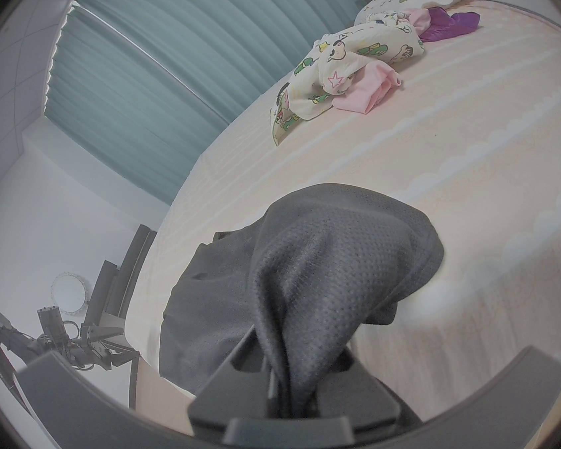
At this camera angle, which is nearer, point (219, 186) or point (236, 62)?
point (219, 186)

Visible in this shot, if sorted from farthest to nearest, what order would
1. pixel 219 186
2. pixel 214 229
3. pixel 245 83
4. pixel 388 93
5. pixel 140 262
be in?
pixel 140 262, pixel 245 83, pixel 219 186, pixel 214 229, pixel 388 93

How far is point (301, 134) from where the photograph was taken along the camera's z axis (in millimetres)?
271

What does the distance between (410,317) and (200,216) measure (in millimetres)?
444

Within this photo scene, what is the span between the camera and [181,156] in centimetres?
172.6

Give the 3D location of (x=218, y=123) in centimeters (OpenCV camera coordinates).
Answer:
(-60.3, -97.2, 146.1)

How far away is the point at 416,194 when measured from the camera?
0.105 m

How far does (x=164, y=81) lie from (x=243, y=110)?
805 mm

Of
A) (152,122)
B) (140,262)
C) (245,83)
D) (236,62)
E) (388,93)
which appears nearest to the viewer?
(388,93)

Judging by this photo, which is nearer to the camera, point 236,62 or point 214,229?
point 214,229

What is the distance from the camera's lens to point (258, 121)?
552mm

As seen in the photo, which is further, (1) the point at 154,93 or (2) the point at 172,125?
(2) the point at 172,125

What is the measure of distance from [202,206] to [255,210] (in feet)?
0.913

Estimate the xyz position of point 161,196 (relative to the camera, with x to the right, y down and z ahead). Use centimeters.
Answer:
(-173.0, -38.8, 219.3)

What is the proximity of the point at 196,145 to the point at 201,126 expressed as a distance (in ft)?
0.780

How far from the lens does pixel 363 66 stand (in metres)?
0.165

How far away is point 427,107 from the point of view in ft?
0.405

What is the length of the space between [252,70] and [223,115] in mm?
489

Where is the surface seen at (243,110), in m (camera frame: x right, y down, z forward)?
(-0.346, -1.040, 1.375)

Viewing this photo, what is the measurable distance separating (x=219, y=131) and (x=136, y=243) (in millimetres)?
1753

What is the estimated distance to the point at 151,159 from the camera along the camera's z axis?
1.709 m

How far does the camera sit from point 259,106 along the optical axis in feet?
2.486

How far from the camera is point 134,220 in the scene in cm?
186.3
